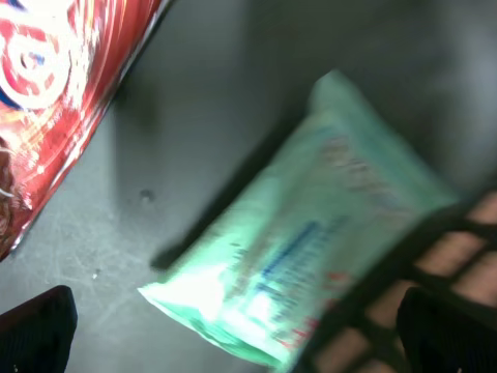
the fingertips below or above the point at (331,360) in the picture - Above.
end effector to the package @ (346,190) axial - 58 millimeters.
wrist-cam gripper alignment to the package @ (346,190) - Right: 49 millimeters and up: 8 millimeters.
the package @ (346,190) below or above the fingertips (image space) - Above.
